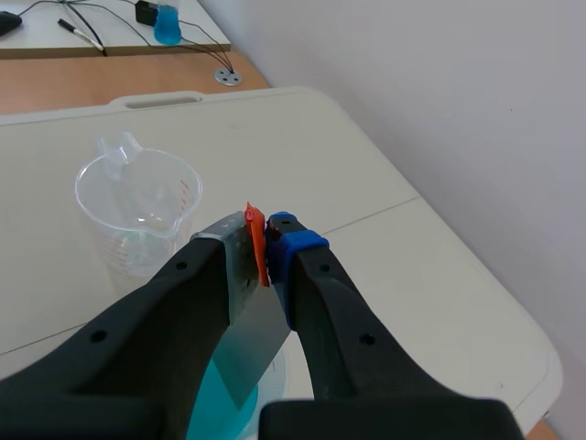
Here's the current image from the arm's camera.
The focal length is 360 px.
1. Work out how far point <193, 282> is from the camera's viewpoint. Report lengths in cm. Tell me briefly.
8.6 centimeters from the camera.
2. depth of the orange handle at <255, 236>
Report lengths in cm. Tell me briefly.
About 12.1 centimeters.
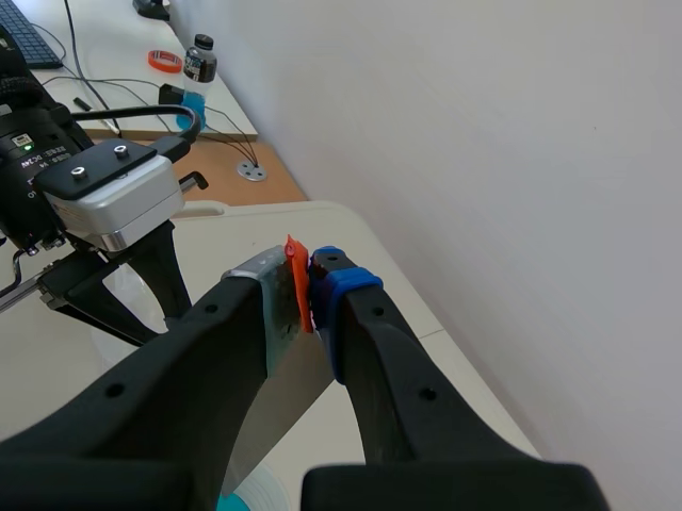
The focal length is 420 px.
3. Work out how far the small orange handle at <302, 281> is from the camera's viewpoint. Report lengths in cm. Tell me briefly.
12.1 centimeters from the camera.
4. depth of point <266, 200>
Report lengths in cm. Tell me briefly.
About 96.8 centimeters.
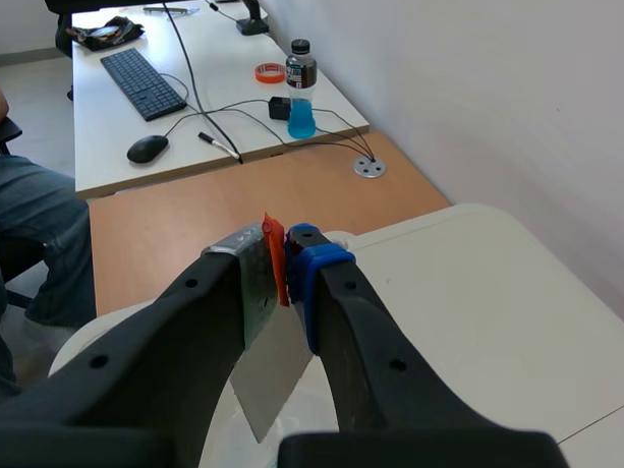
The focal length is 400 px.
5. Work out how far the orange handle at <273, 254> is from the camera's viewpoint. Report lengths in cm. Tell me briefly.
12.1 centimeters from the camera.
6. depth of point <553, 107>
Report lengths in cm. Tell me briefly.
About 54.8 centimeters.
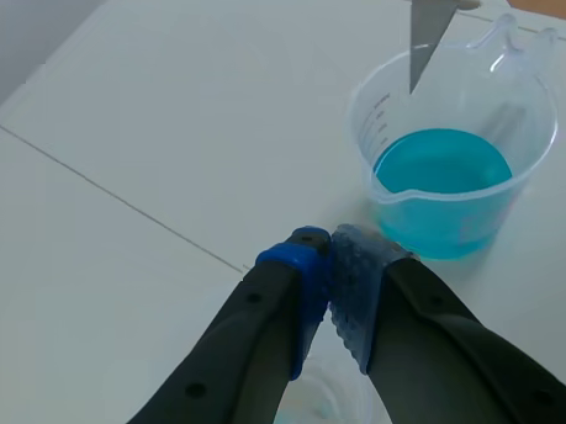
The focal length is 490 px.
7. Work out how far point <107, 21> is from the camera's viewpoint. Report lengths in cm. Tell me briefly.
47.5 centimeters from the camera.
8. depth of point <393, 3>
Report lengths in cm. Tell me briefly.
About 40.0 centimeters.
